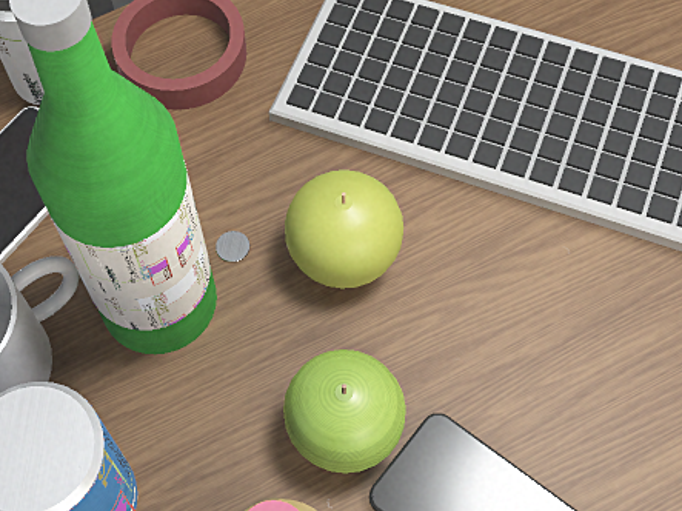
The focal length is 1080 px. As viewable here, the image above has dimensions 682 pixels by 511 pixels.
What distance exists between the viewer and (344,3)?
0.78 m

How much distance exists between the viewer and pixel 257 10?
31.43 inches

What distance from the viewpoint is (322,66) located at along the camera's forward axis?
0.76 meters

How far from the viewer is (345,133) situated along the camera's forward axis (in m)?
0.73

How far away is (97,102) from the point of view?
0.47 meters

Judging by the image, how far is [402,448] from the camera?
0.64 m

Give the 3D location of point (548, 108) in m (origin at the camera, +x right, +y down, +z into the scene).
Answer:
(0.139, -0.099, 0.739)

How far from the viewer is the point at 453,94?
0.74 m

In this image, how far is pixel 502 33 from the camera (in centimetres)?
76.6

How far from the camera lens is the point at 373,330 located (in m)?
0.68

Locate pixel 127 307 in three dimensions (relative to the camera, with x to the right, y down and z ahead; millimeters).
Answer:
(-122, 30, 610)

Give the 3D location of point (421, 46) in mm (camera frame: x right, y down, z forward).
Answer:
(56, -147, 761)
